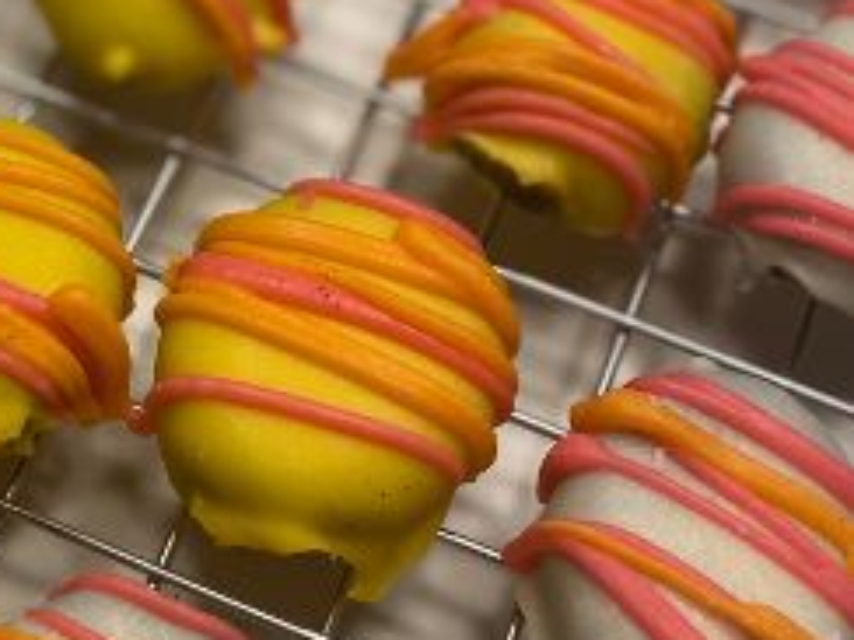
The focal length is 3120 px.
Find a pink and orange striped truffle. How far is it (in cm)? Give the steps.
Pixel: (575, 78)
Edges: (386, 71), (726, 82)
Span in pixels = √((726 - 386)² + (82 - 71)²) = 340 px
Actual span ≈ 3.4 cm
Depth = focal length × actual span / span in pixels = 3120 × 3.4 / 340 = 31.2 cm
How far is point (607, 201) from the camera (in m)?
0.311
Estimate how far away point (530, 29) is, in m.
0.311
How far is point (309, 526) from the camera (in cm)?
28.8
